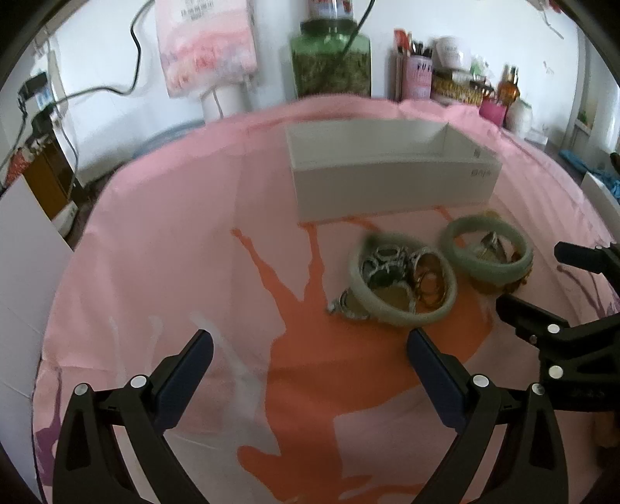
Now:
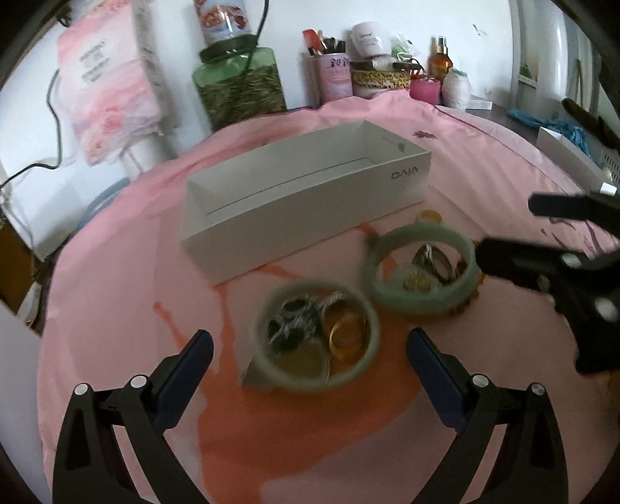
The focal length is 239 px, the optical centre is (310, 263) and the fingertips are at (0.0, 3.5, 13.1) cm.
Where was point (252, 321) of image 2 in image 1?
[354, 256]
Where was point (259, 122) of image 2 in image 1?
[349, 99]
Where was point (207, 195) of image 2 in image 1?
[302, 147]
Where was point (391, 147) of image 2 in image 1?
[468, 151]
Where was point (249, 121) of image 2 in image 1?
[340, 95]
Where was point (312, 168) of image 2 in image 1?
[396, 151]
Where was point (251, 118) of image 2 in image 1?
[341, 94]
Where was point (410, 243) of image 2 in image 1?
[477, 231]
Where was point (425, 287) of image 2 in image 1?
[491, 262]
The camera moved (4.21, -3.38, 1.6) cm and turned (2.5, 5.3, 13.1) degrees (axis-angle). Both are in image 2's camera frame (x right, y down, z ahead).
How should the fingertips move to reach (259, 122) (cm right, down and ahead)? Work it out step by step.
Match in image 1: (349, 99)
Lens distortion: too large to triangulate
Depth ≈ 26.2 cm
Right of the camera ≈ -6.6 cm
Down from the camera ≈ -18.1 cm
From the fingertips = (right, down, depth) - fingertips = (-6.6, -18.1, 26.2) - (0.0, 3.5, 13.1) = (-6.6, -21.6, 13.1) cm
Is that point where the fingertips would close? no
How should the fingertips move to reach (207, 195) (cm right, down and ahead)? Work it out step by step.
Match in image 1: (302, 147)
Lens distortion: too large to triangulate
Depth ≈ 20.2 cm
Right of the camera ≈ -9.7 cm
Down from the camera ≈ -6.3 cm
From the fingertips = (right, down, depth) - fingertips = (-9.7, -6.3, 20.2) - (0.0, 3.5, 13.1) = (-9.7, -9.8, 7.1) cm
Is that point where the fingertips would close? no
